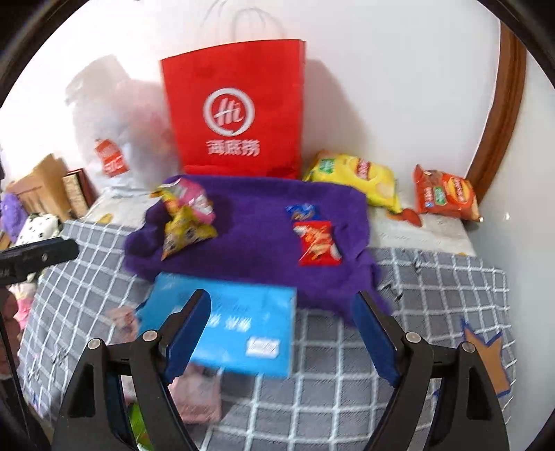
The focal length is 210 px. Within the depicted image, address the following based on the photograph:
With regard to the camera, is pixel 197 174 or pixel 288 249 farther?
pixel 197 174

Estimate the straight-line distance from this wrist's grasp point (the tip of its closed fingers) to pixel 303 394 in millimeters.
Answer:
138

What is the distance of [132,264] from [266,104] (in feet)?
0.979

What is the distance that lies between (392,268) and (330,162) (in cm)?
22.1

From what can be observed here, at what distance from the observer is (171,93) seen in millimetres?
263

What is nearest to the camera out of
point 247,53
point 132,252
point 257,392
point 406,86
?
point 257,392

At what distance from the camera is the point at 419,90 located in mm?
288

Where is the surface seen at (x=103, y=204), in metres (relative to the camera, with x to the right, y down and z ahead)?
(-0.438, -0.078, 0.387)

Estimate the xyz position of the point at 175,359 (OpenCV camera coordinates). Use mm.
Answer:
(-40, 47, 64)

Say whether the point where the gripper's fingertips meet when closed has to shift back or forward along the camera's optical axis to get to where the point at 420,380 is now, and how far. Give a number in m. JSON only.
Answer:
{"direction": "back", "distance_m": 0.084}

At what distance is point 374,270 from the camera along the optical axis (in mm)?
240

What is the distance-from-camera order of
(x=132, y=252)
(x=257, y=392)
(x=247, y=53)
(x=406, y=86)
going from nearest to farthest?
1. (x=257, y=392)
2. (x=247, y=53)
3. (x=132, y=252)
4. (x=406, y=86)

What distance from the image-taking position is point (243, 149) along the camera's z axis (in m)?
0.337

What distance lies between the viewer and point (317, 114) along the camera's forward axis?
14.79 inches

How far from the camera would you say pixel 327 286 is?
25.7cm

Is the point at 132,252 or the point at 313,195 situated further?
the point at 313,195

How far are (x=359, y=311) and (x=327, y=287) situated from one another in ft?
0.531

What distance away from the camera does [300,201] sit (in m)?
0.362

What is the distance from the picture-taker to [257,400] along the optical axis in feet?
0.564

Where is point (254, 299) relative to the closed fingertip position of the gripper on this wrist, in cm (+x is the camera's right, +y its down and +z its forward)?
(-2.6, 2.2, 6.2)

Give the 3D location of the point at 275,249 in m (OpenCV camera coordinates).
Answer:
(-0.008, 0.019, 0.298)

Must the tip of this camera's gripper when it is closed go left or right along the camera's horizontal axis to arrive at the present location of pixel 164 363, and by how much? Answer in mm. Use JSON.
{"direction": "left", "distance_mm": 43}

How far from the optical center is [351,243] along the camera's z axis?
27.6 cm

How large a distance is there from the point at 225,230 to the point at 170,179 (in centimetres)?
16.9

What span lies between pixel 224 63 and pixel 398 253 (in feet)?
1.249

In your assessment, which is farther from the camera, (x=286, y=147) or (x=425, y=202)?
(x=425, y=202)
